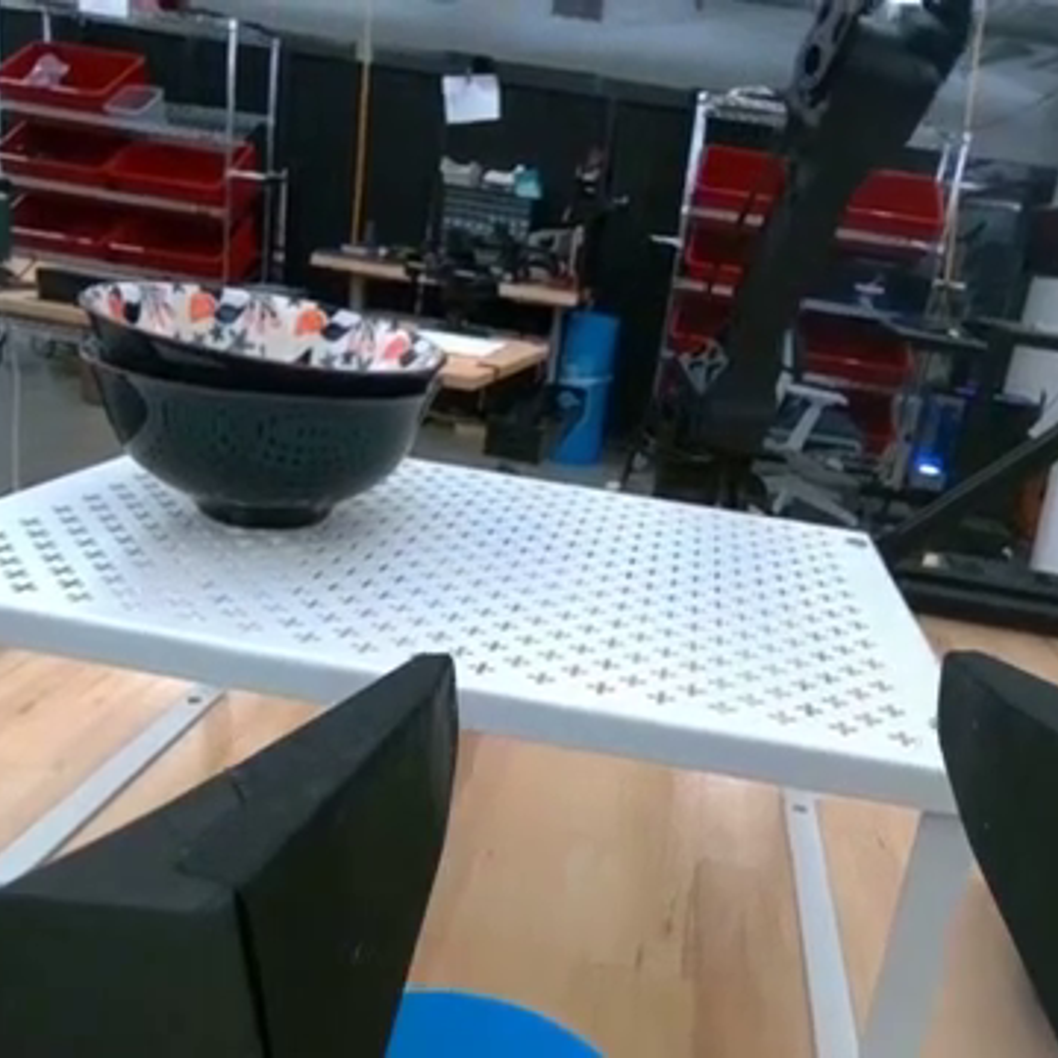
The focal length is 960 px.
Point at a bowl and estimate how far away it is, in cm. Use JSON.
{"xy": [271, 456], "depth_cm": 30.0}
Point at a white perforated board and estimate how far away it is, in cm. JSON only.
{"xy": [677, 633], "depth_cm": 29.2}
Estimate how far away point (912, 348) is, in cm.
340.0
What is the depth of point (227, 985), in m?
0.056
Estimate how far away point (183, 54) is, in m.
3.445
